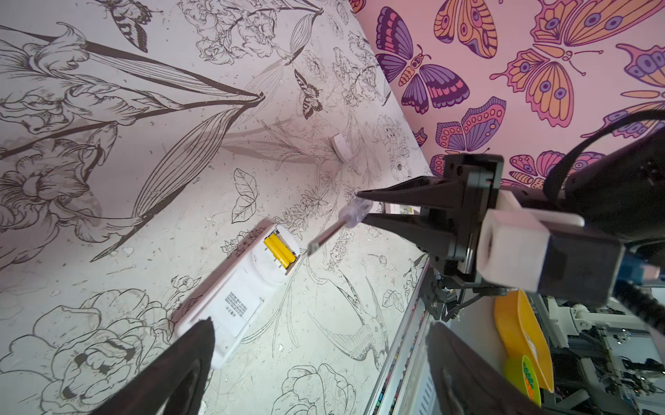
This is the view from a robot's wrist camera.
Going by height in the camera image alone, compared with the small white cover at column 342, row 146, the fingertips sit lower.
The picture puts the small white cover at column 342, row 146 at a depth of 17.4 in.
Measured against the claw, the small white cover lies right.
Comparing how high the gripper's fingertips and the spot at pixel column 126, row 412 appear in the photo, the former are higher.
